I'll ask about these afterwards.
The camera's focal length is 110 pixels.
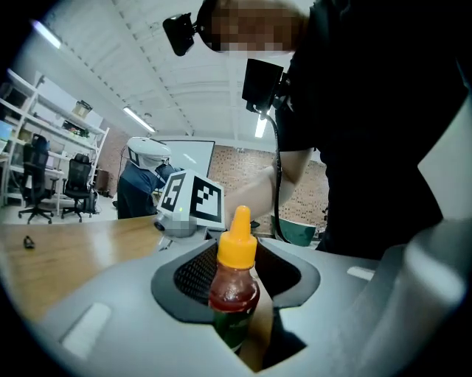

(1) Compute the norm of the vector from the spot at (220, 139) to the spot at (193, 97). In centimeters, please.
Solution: Around 162 cm.
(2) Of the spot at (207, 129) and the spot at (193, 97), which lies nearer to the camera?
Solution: The spot at (193, 97).
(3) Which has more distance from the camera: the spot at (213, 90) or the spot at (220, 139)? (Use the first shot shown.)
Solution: The spot at (220, 139).
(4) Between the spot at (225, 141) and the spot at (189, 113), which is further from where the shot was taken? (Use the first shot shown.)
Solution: The spot at (225, 141).
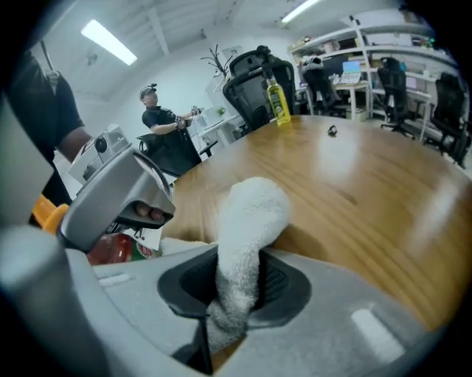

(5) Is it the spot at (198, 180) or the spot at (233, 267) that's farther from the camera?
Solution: The spot at (198, 180).
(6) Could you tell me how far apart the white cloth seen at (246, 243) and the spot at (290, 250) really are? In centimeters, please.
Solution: Around 7 cm.
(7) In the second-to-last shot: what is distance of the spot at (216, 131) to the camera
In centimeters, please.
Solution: Around 339 cm.
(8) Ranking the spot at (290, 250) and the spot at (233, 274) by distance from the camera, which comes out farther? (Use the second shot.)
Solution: The spot at (290, 250).
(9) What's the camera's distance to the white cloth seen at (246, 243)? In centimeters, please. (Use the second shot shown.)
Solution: Around 7 cm.
